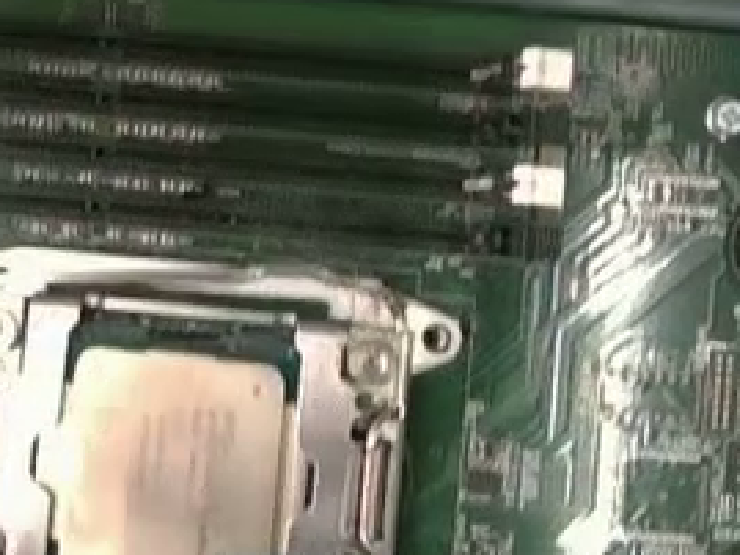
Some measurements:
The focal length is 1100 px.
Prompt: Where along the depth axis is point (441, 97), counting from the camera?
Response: 20.6 cm

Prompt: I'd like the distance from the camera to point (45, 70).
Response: 19.7 cm

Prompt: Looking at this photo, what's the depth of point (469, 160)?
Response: 20.6 cm

